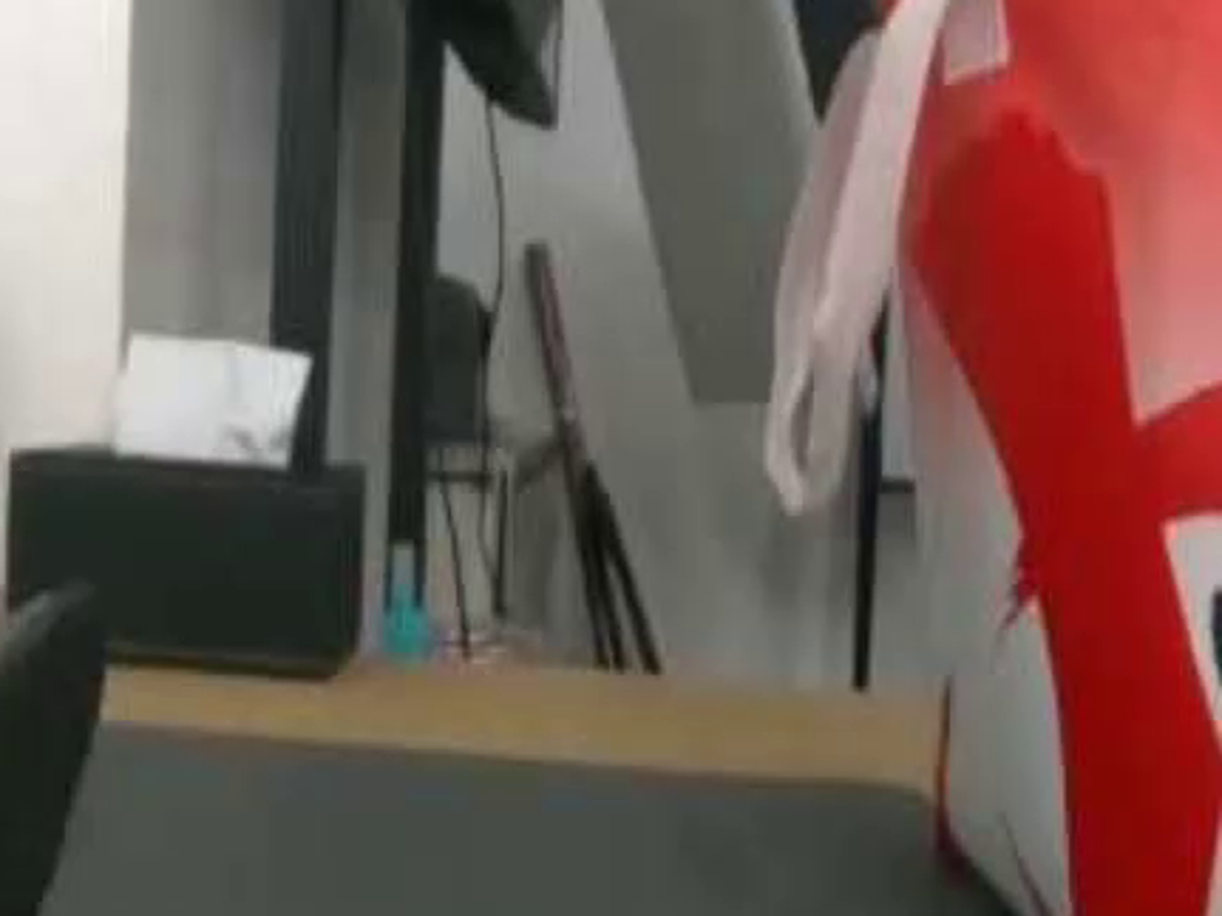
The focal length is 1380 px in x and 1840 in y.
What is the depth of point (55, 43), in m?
0.954
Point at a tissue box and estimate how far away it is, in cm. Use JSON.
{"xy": [225, 565], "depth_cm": 85.1}
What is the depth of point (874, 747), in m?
0.787
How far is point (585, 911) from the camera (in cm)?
50.8
